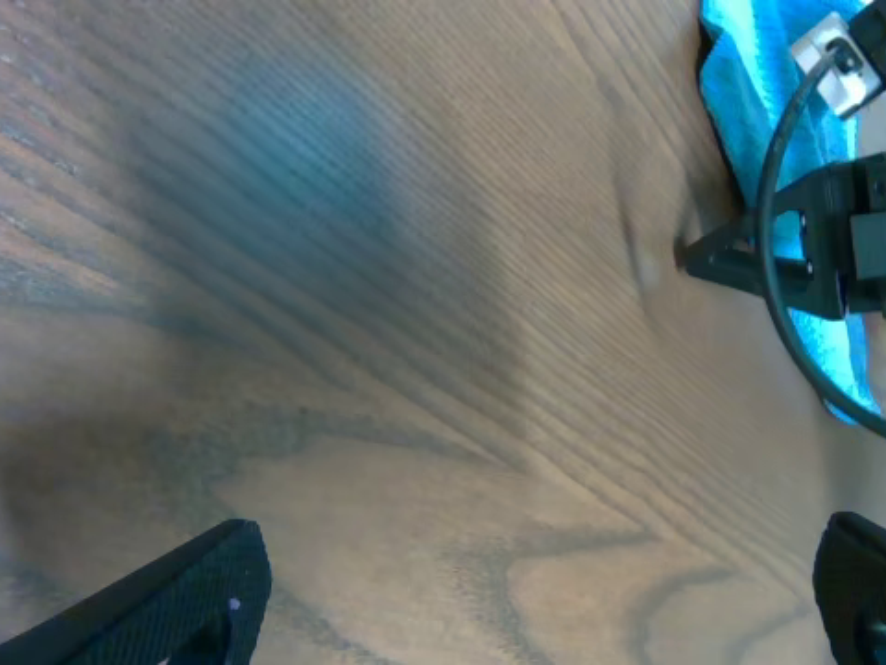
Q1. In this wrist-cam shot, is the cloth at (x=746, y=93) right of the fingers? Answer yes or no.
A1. Yes.

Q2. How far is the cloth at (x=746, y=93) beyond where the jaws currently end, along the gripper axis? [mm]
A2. 292

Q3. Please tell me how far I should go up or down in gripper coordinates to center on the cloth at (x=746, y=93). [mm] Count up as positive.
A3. 46

